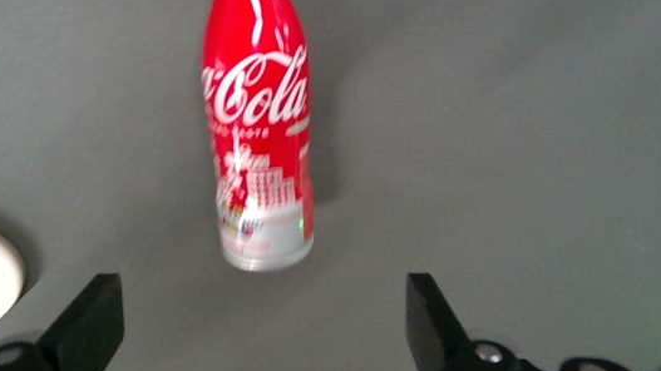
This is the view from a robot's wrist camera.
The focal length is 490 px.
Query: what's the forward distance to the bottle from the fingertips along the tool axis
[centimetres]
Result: roughly 4.5 centimeters
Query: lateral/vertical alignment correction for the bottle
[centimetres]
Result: left 0.4 centimeters and up 7.4 centimeters
